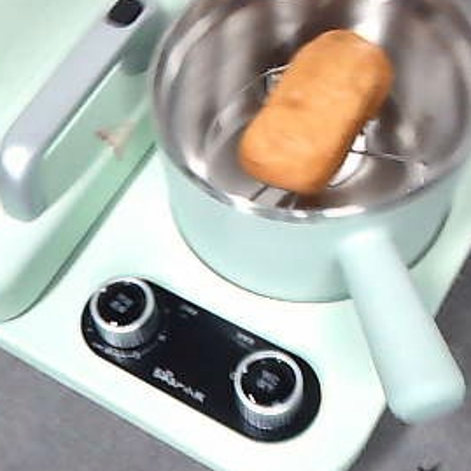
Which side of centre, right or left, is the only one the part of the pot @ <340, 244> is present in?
right

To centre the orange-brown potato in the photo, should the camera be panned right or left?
right

